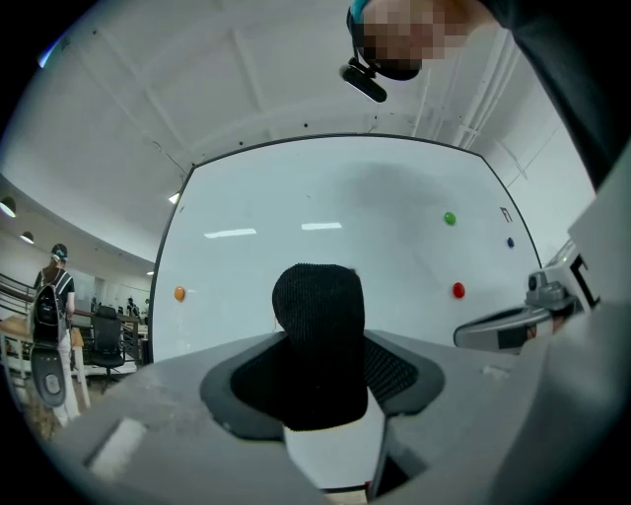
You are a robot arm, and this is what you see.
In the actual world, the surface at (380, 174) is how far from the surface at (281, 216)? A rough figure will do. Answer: 26 centimeters
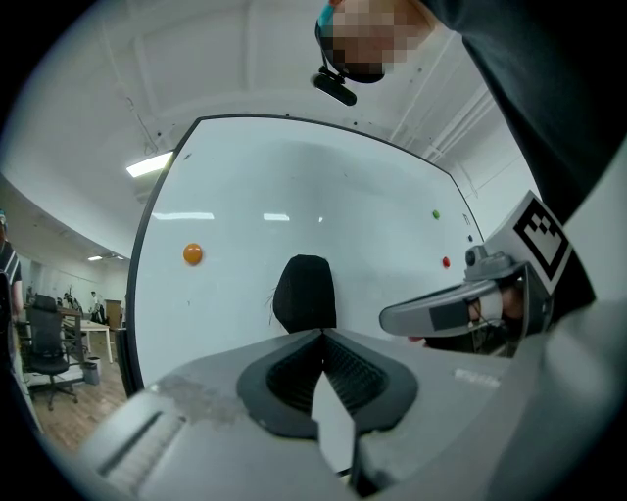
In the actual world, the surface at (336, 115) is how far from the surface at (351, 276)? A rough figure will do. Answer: 243 centimeters
